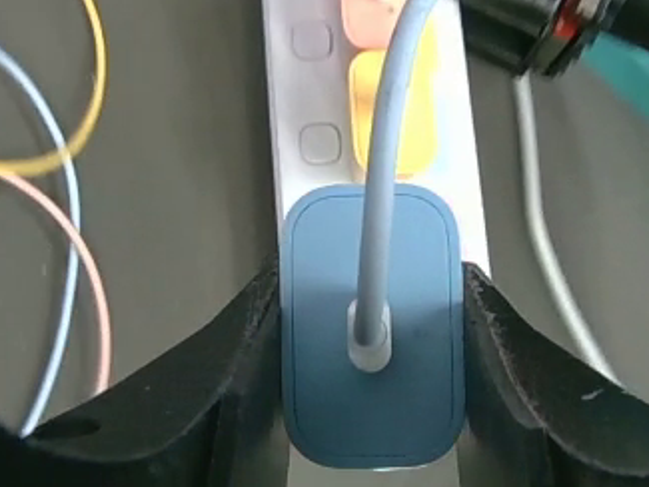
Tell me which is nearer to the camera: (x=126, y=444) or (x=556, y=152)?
(x=126, y=444)

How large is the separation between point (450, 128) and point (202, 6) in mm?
114

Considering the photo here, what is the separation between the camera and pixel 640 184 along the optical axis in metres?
0.464

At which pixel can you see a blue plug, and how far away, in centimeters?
[408,400], 11.8 centimeters

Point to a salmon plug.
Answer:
[384,0]

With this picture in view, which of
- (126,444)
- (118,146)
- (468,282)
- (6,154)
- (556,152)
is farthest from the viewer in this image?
(556,152)

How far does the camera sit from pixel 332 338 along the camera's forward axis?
119 millimetres

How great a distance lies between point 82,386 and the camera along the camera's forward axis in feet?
0.904

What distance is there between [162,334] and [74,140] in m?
0.077

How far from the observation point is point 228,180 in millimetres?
315

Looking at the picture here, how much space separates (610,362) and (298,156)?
0.230m

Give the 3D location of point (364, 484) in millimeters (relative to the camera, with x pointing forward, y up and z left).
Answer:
(331, -99, -17)

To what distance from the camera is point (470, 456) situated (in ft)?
0.396

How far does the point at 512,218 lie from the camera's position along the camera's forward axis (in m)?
0.399

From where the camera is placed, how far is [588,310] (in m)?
0.422

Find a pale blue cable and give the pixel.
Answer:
(392, 102)

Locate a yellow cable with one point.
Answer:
(100, 68)

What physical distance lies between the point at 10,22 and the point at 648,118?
1.214 feet

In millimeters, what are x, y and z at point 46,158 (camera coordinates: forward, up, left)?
(278, 30, 97)

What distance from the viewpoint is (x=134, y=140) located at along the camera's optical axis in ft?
0.972

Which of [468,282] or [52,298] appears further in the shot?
[52,298]

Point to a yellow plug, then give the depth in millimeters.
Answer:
(418, 136), 274 millimeters
